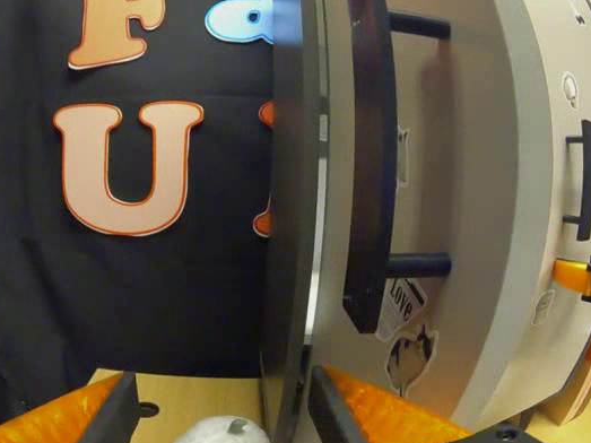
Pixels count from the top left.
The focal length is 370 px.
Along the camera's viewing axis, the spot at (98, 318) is 753 millimeters out.
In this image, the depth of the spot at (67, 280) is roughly 714 millimeters.
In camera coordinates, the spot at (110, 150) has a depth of 657 millimeters.
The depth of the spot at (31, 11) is 544 millimeters.
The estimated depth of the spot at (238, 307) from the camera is 793 millimeters.
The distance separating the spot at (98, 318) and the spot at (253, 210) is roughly 483 millimeters.
